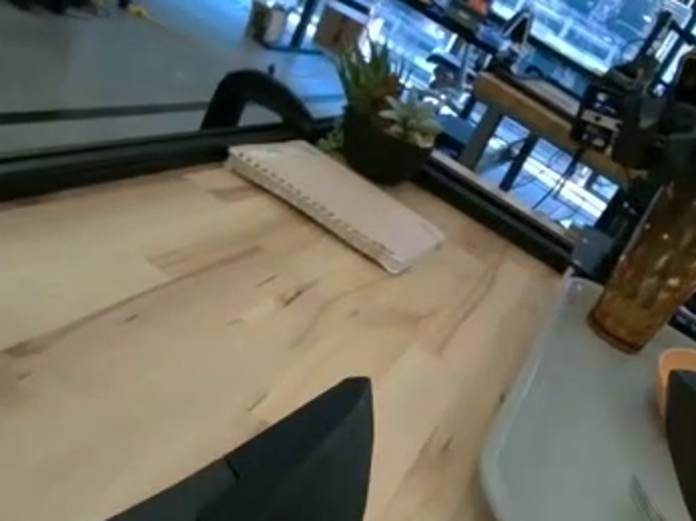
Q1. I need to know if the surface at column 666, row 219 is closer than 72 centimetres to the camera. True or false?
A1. true

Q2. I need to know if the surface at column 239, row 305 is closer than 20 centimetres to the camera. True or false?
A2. false

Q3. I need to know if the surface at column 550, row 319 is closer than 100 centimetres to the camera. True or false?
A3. true

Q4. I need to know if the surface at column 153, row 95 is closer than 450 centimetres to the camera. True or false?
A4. true

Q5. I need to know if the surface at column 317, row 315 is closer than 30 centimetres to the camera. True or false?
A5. false

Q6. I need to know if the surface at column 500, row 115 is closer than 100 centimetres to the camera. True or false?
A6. false

